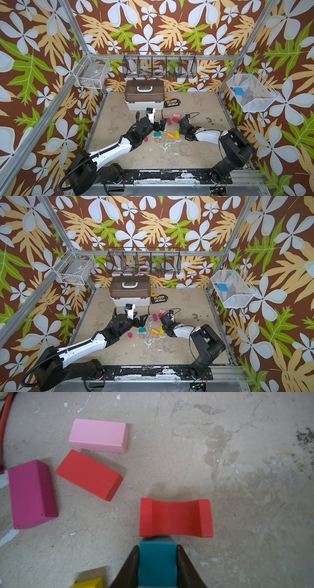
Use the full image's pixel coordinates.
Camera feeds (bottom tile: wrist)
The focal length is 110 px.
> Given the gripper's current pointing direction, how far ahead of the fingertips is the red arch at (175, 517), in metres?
0.017 metres
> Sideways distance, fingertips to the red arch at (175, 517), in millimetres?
19 millimetres to the right
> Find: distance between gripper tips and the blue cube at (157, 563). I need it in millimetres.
13 millimetres
